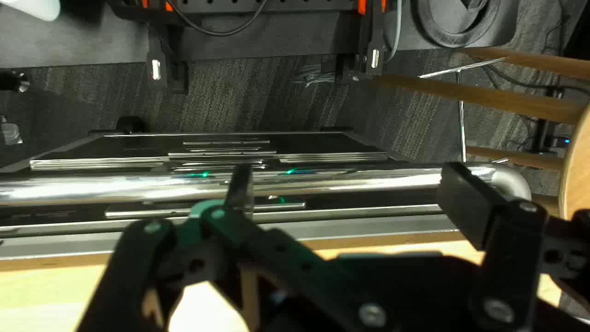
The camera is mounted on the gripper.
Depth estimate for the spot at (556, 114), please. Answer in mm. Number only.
604
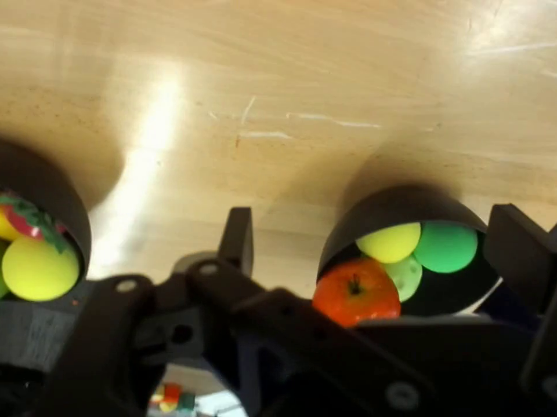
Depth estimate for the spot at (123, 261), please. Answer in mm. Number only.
482
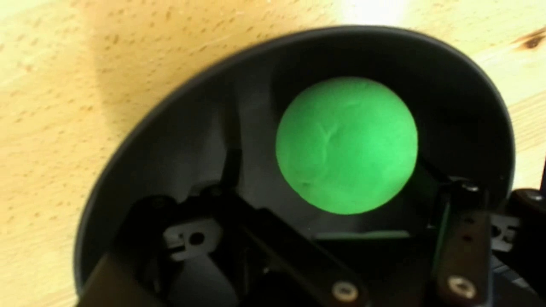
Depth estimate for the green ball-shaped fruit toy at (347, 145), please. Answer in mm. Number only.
125
